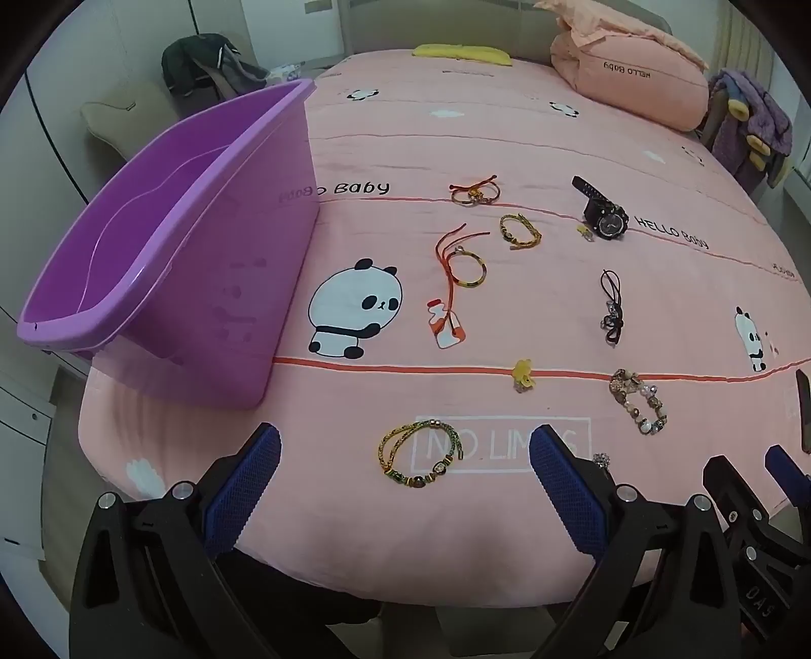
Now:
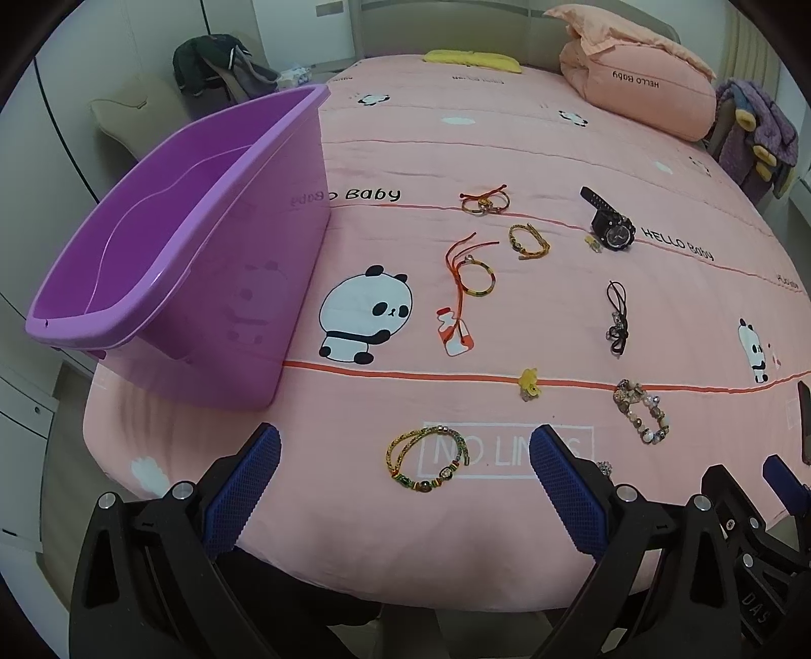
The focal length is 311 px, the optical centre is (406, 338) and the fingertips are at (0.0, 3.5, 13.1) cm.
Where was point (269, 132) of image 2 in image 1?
[252, 126]
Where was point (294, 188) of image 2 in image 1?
[282, 184]
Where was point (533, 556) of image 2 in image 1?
[532, 553]
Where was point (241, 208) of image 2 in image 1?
[226, 205]
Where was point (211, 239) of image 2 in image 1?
[193, 235]
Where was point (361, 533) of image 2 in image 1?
[355, 531]
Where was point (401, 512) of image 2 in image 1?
[394, 509]
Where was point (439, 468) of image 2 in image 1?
[432, 463]
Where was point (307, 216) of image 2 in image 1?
[295, 211]
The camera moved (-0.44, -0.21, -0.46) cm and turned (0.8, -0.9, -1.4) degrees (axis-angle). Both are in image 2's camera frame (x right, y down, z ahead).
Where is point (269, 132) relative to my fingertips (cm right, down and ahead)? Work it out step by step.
Same point in image 1: (252, 126)
Lens distortion: too large to triangulate
Depth ~ 17.7 cm
Right of the camera ~ -10.1 cm
Down from the camera ~ -15.4 cm
Offset = (right, down, depth) - fingertips = (-10.1, -15.4, 17.7) - (0.0, 3.5, 13.1) = (-10.1, -18.9, 4.6) cm
Would closing now pinch that exact spot? no
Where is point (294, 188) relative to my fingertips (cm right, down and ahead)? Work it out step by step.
Same point in image 1: (282, 184)
Lens distortion: too large to triangulate
Depth ~ 25.5 cm
Right of the camera ~ -10.5 cm
Down from the camera ~ -14.1 cm
Offset = (right, down, depth) - fingertips = (-10.5, -14.1, 25.5) - (0.0, 3.5, 13.1) = (-10.5, -17.6, 12.4) cm
Would closing now pinch that exact spot? no
